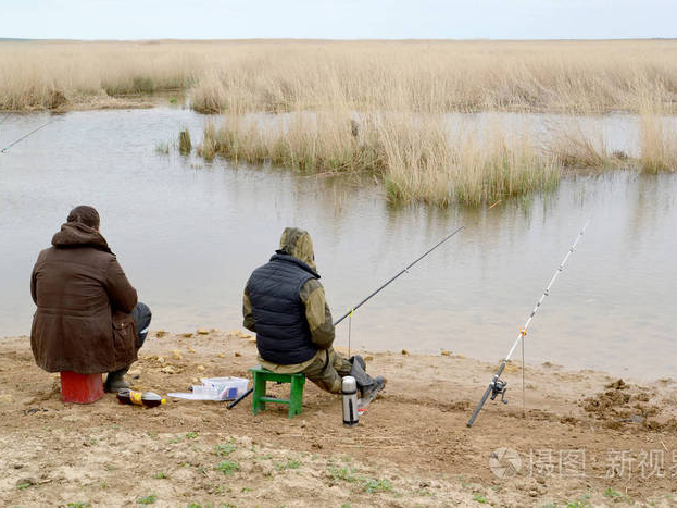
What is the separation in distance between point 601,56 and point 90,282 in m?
24.4

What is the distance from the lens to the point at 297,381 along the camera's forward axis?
462cm

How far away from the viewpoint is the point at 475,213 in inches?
440

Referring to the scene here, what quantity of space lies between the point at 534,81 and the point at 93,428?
694 inches

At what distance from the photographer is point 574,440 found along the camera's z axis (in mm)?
4256

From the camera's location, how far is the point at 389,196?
11.8 metres

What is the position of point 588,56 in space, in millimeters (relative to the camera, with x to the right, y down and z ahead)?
(7562, -5984, 25754)

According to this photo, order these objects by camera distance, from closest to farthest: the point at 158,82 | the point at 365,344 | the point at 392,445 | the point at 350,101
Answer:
the point at 392,445
the point at 365,344
the point at 350,101
the point at 158,82

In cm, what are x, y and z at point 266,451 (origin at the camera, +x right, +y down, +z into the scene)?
(-32, 89, 386)

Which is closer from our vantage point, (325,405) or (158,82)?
(325,405)

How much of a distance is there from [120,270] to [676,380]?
12.0ft

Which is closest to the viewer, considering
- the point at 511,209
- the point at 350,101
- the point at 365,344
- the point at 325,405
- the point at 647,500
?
the point at 647,500

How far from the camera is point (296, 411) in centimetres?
468

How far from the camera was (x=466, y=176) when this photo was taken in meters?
11.4

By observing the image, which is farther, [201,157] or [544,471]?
[201,157]

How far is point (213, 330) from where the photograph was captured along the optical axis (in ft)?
22.0

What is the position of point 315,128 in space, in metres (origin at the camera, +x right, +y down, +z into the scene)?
(-0.38, -2.07, 14.18)

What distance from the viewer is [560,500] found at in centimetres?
346

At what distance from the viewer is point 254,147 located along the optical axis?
14.9 metres

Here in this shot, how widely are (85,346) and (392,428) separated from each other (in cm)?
166

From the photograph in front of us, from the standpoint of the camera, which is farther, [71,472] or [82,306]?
[82,306]

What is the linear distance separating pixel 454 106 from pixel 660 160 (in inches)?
236

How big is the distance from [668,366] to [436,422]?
2.26 meters
